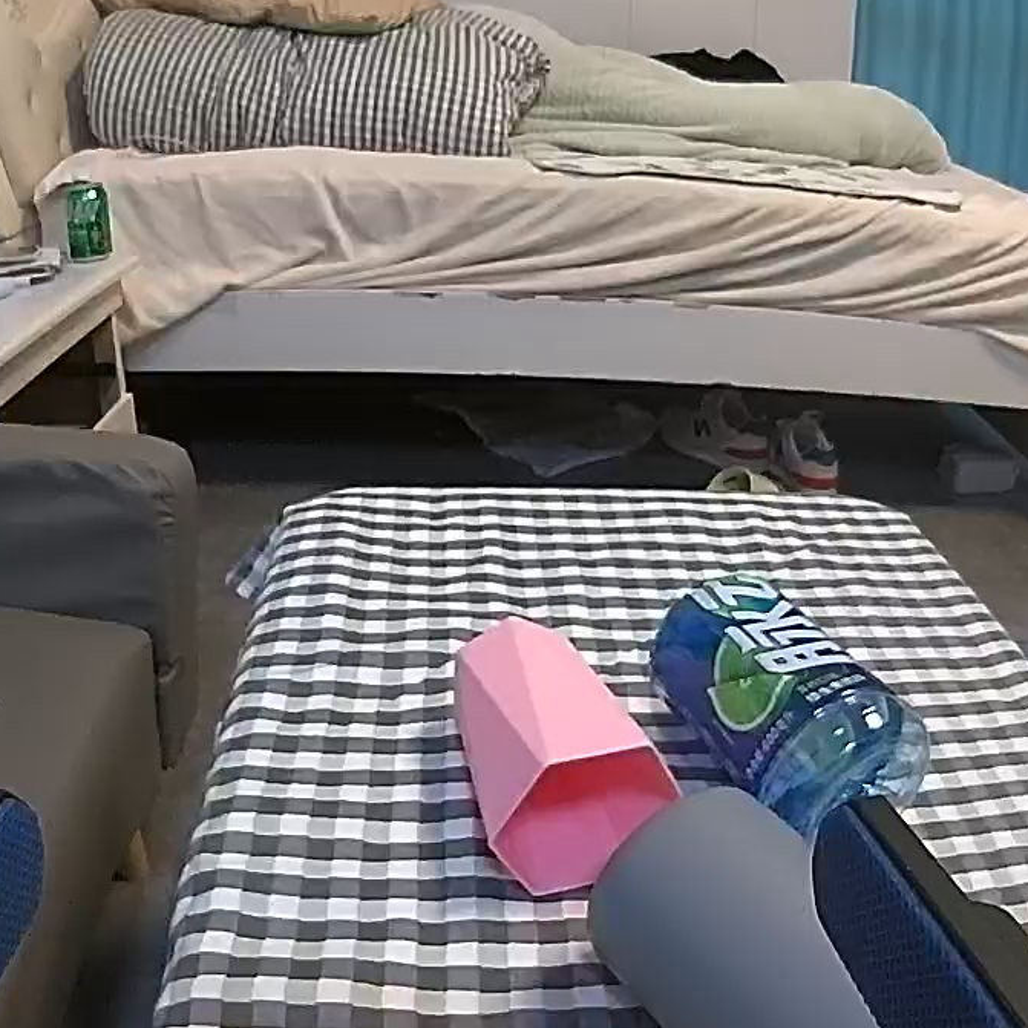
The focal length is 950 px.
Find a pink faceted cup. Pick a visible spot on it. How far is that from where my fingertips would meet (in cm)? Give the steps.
Where the fingertips would meet: pixel (423, 778), depth: about 13.1 cm
Pink faceted cup: pixel (553, 765), depth: about 28.7 cm
Ahead = object depth - fingertip depth = 28.7 - 13.1 = 15.6 cm
Right of the fingertips: about 4.0 cm
Down from the fingertips: about 3.8 cm
Total distance = sqrt(ahead^2 + right^2 + down^2) = sqrt(15.6^2 + 4.0^2 + 3.8^2) = 16.5 cm
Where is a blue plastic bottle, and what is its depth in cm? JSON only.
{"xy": [791, 703], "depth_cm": 30.7}
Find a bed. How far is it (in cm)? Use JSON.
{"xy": [538, 236], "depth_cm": 143.8}
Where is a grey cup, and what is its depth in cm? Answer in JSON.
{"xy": [745, 964], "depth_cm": 21.9}
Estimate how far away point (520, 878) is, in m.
0.31
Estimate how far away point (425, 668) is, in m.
0.42
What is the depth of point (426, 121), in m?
1.50
